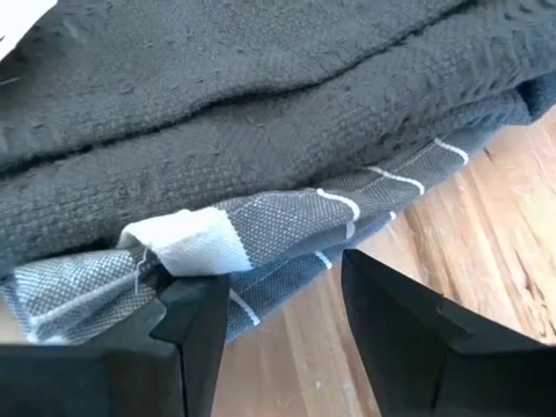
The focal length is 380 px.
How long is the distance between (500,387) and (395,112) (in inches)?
2.69

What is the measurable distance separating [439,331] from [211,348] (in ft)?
0.15

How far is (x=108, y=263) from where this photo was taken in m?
0.08

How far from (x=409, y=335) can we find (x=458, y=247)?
0.08 meters

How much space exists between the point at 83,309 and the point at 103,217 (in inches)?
0.85

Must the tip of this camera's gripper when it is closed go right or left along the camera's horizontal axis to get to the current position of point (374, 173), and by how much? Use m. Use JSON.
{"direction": "right", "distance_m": 0.023}

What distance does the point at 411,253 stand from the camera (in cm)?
13.5

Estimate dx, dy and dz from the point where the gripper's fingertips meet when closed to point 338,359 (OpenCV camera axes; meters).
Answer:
(0.015, 0.028, 0.009)

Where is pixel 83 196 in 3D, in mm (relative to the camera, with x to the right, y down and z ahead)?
(-46, -3, 86)

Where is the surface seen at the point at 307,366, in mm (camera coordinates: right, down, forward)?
(9, 49, 116)

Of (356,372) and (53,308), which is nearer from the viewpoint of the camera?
(53,308)

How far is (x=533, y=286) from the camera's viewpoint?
0.466 feet

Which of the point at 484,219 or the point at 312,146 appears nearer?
the point at 312,146

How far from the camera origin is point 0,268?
84 mm

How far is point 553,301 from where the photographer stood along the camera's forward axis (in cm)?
14.2

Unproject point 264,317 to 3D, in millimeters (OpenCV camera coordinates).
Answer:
(-4, 34, 118)

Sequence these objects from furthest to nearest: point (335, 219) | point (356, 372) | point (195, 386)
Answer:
point (356, 372)
point (335, 219)
point (195, 386)

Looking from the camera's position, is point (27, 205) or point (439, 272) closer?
point (27, 205)

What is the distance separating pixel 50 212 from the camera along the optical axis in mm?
84

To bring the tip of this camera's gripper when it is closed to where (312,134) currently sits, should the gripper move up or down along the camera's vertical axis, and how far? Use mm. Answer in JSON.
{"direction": "up", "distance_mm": 38}

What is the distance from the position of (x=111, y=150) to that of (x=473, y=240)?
5.01 inches

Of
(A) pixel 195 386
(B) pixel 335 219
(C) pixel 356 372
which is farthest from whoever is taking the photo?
(C) pixel 356 372

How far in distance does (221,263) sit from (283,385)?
0.05 m

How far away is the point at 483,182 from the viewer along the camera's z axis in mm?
151

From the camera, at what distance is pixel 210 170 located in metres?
0.09

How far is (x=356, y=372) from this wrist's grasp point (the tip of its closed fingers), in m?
0.04

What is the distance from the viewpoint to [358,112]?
9.7cm
